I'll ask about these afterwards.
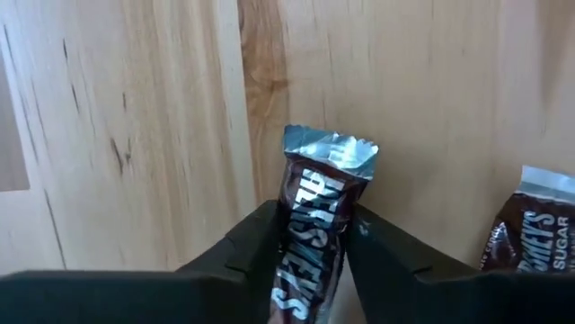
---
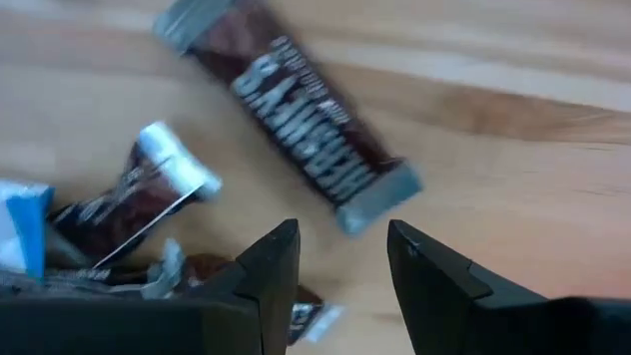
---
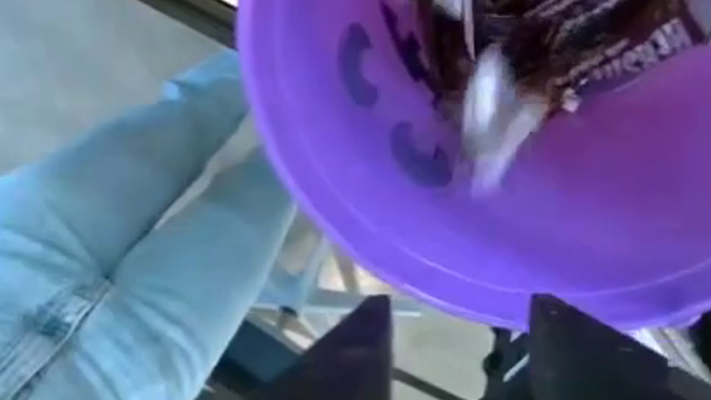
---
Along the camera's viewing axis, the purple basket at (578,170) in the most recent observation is 20 cm out.
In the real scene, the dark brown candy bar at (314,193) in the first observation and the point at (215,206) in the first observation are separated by 4 cm, point to point.
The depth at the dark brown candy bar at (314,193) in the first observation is 9 cm.
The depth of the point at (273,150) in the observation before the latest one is 12 cm.
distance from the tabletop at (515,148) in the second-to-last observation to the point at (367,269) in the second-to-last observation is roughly 7 cm
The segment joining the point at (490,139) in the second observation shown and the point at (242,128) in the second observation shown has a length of 9 cm.
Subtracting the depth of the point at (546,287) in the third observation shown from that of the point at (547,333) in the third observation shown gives -8 cm.
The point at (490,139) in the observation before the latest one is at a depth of 11 cm.
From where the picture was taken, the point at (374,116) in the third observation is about 20 cm away.
